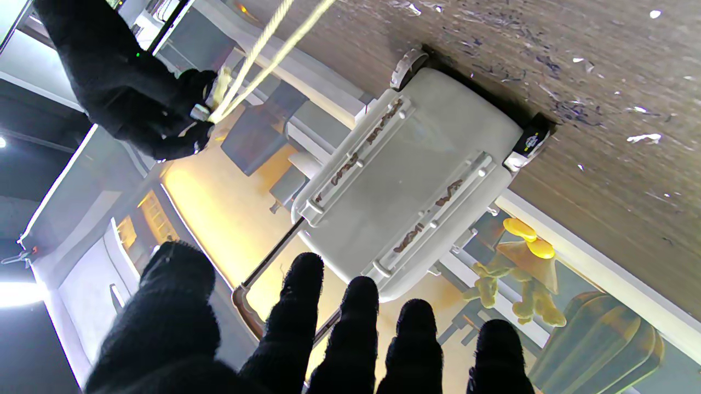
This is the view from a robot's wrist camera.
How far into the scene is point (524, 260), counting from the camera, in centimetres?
50.3 cm

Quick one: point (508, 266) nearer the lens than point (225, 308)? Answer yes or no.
Yes

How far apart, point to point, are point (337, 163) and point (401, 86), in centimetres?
12.6 cm

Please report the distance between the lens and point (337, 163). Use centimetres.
37.7 cm

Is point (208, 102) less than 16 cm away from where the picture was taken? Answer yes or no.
No

